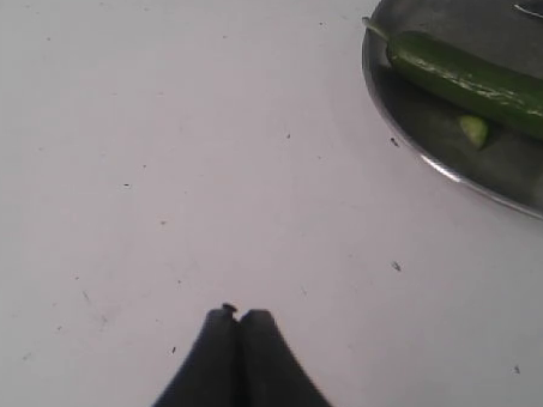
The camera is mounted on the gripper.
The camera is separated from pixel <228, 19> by 400 mm.
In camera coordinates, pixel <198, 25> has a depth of 401 mm.
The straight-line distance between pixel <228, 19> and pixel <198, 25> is 21 mm.
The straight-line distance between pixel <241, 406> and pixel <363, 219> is 185 mm.
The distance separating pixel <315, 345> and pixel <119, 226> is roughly 114 mm.
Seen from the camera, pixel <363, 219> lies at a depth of 269 mm.
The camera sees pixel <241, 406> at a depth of 92 mm.
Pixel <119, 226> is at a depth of 283 mm.
